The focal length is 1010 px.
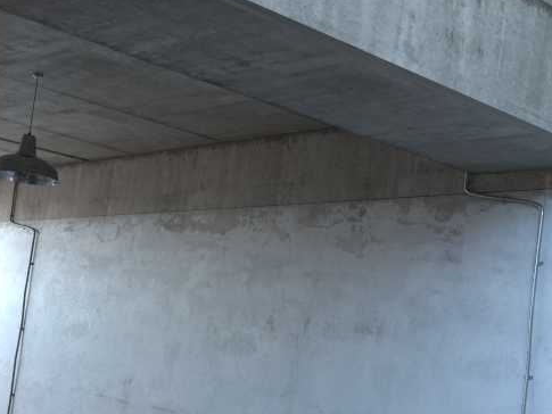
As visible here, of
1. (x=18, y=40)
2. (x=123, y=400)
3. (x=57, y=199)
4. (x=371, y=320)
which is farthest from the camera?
(x=57, y=199)

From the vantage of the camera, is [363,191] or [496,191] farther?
[363,191]

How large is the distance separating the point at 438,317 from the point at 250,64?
257 centimetres

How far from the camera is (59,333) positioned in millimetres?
10233

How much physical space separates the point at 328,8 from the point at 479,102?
1.09 meters

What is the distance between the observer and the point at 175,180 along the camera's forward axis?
9.20 metres

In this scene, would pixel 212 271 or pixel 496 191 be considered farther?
pixel 212 271

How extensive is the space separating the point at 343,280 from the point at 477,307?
4.12 ft

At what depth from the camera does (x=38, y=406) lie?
33.7 ft

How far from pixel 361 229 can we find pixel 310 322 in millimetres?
820

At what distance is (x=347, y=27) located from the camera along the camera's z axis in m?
4.33

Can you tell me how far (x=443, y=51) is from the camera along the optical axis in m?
4.75

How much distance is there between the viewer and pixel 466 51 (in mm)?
4859

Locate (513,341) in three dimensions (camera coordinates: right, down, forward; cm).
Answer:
(147, 83, 611)

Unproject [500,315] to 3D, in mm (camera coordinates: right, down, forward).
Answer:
(1405, 680, 6229)

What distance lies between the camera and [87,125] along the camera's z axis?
8850 millimetres

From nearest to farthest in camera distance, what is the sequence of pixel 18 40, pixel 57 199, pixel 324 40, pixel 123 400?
1. pixel 324 40
2. pixel 18 40
3. pixel 123 400
4. pixel 57 199

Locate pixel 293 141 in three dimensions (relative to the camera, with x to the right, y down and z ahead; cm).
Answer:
(14, -52, 807)

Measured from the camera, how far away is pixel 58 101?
8.11 meters

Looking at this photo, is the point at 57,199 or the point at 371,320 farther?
the point at 57,199

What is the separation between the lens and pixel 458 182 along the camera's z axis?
6701 mm

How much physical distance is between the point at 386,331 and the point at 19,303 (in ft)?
17.6

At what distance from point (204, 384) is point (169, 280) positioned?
1112 mm
